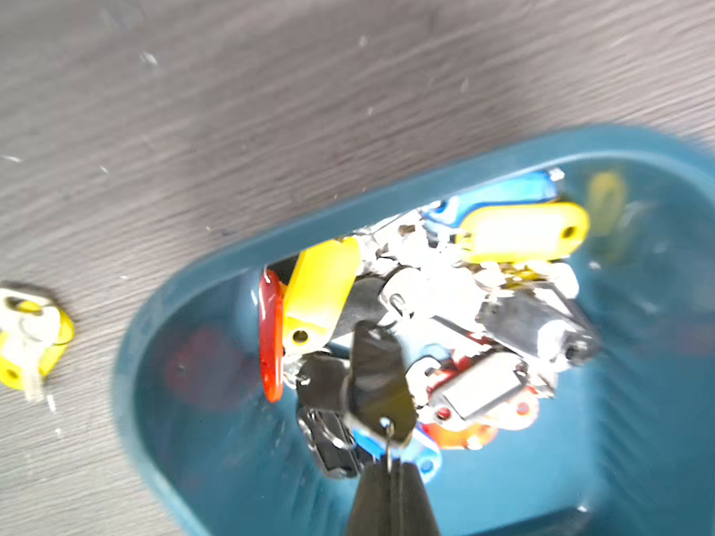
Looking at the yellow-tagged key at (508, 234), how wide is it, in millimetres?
about 20 mm

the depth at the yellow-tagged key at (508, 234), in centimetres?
about 12.6 cm

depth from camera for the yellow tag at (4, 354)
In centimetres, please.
about 15.1 cm

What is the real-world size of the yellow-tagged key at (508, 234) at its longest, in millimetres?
about 47 mm

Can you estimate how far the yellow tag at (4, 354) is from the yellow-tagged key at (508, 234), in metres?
about 0.213 m

